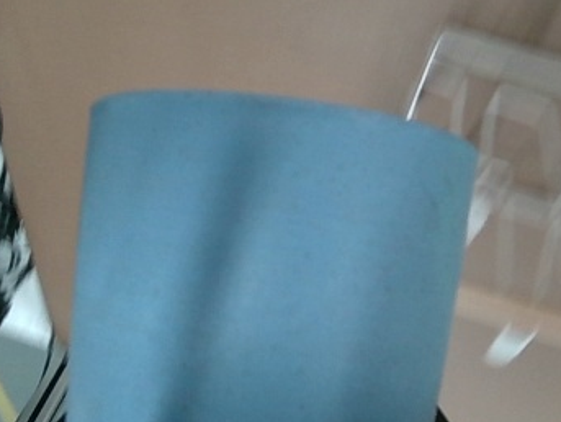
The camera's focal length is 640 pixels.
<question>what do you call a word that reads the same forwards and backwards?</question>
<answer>it's called a palindrome.</answer>
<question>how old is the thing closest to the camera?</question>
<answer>i can't tell its age from a photo.</answer>
<question>From where this photo was taken, how far away is the surface at (326, 130)?</question>
<answer>About 9.1 centimetres</answer>
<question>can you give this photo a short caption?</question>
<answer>close-up in front of a blurry brown background</answer>
<question>Is the surface at (179, 51) or the surface at (301, 221) the nearer one?</question>
<answer>The surface at (301, 221)</answer>
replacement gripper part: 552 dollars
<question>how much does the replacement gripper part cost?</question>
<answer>552 dollars</answer>
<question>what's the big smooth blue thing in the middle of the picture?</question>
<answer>it looks like a blue cup seen up close.</answer>
